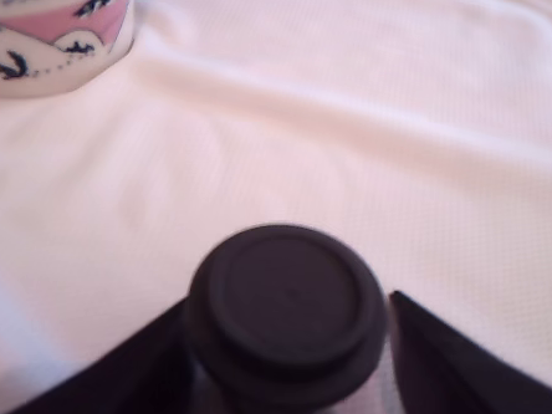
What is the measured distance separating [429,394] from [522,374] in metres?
0.020

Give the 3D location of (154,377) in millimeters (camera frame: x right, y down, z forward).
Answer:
(-22, 30, 102)

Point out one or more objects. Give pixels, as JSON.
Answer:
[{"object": "grey coffee capsule", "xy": [287, 320]}]

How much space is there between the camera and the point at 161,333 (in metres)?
0.111

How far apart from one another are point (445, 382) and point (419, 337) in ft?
0.040

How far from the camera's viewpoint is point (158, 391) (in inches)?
4.11

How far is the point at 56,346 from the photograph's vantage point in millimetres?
125

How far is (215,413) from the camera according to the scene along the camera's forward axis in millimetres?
122

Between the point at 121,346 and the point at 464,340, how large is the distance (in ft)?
0.208

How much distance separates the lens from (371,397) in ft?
0.416

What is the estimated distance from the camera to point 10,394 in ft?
0.384

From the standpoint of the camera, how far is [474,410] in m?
0.088

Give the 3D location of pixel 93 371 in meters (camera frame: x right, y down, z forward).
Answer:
(-0.031, 0.028, 0.097)

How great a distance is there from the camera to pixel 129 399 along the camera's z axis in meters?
0.092

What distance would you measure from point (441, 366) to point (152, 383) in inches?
1.99
